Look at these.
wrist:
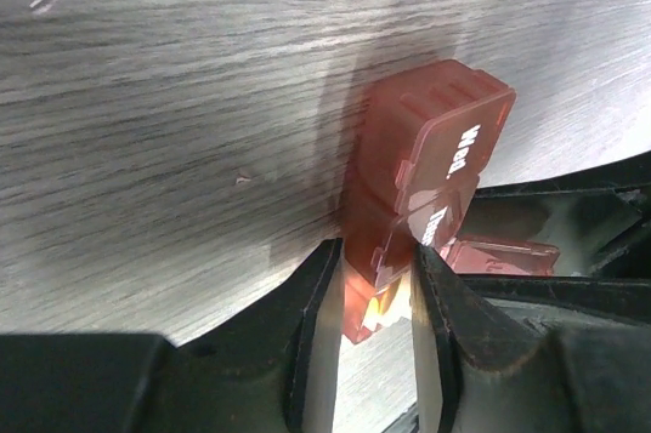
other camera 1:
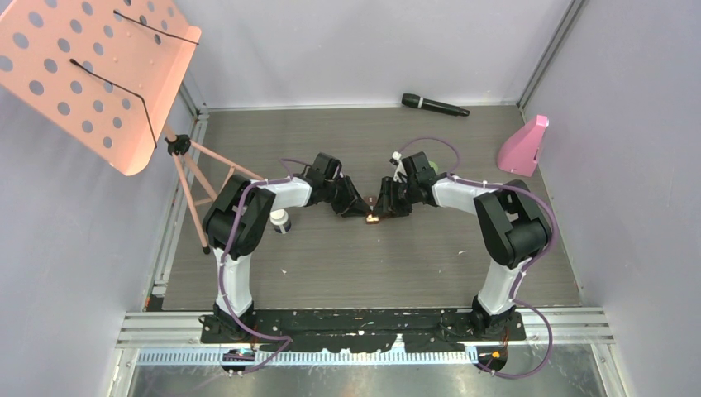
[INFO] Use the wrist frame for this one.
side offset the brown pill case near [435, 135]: right: 15 mm
